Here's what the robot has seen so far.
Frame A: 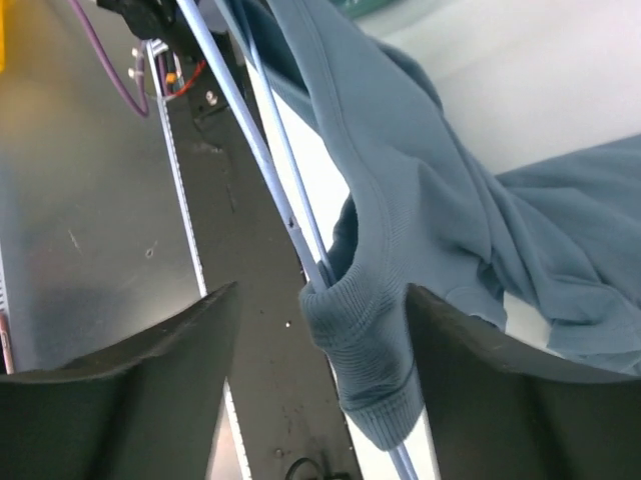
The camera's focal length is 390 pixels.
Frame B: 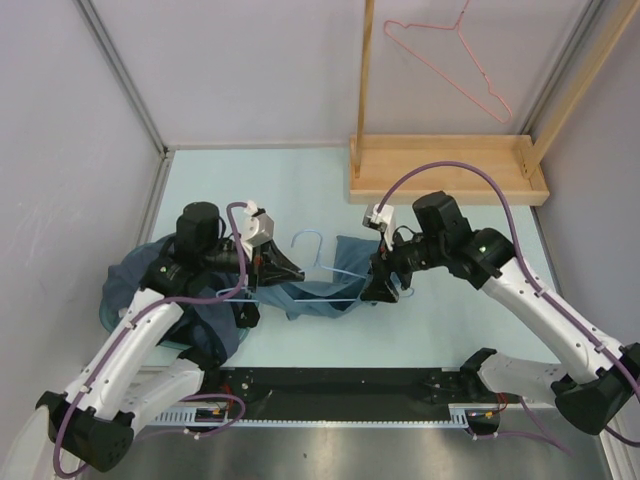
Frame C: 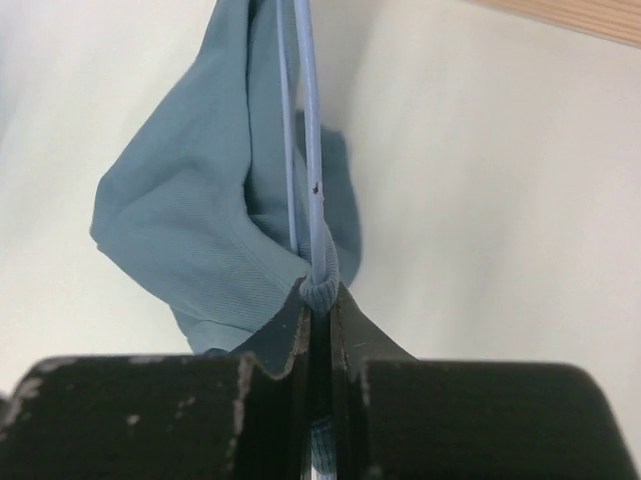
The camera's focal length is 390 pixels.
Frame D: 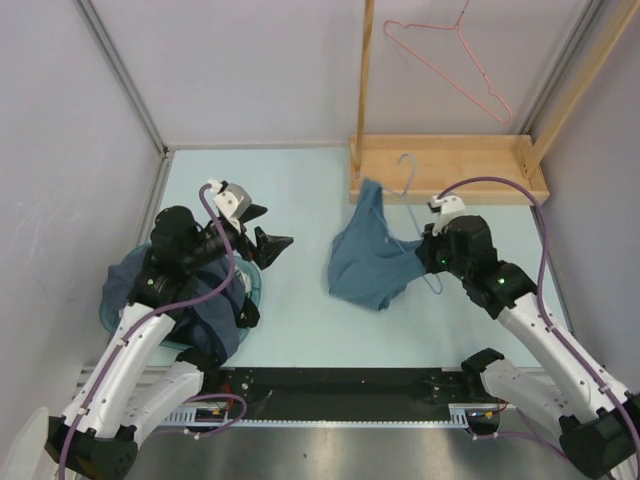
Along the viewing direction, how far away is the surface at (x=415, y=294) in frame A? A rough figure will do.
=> Around 0.13 m
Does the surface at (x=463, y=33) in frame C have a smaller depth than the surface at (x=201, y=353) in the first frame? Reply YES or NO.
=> NO
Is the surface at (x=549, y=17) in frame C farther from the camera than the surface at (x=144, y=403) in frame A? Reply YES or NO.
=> YES
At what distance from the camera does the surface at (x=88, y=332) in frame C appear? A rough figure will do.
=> Around 0.35 m
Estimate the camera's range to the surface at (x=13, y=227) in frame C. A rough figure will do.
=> Around 0.36 m
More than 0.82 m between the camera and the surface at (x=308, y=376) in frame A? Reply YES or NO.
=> NO
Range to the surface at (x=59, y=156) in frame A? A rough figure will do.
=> Around 0.55 m
